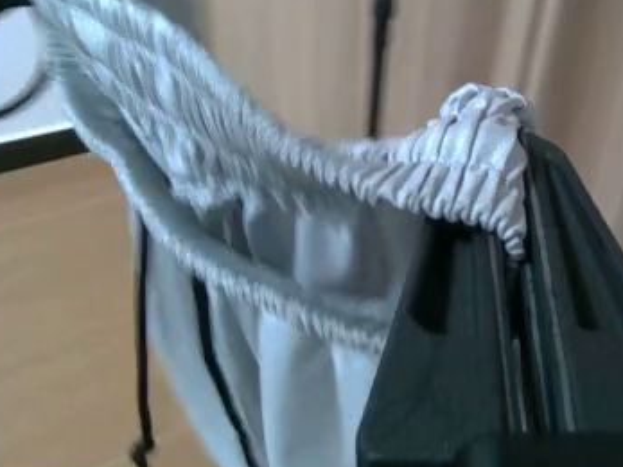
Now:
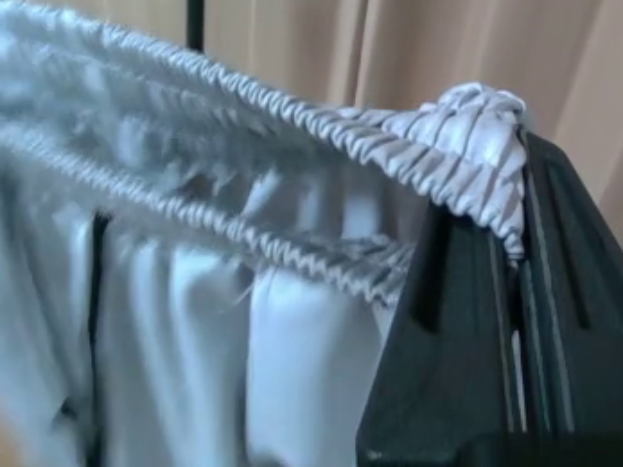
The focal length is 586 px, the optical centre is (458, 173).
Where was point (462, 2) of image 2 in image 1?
[618, 79]
